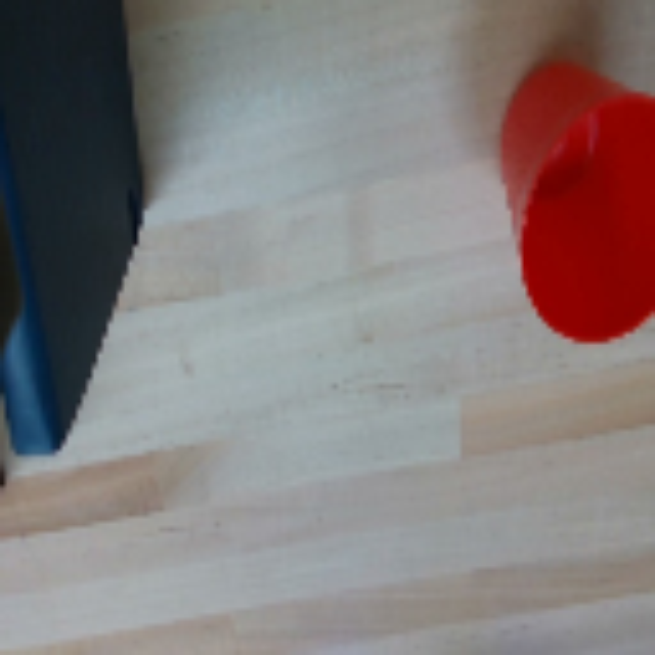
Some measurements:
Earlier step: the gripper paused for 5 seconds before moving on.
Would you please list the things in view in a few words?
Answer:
Red cup, dark blue-black object, striped wooden surface.
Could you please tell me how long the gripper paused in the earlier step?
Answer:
The gripper paused for 5 seconds.
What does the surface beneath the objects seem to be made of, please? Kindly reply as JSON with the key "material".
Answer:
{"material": "wood"}
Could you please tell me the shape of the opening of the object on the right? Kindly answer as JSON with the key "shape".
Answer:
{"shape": "round"}
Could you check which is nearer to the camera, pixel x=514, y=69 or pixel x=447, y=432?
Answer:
Pixel x=514, y=69
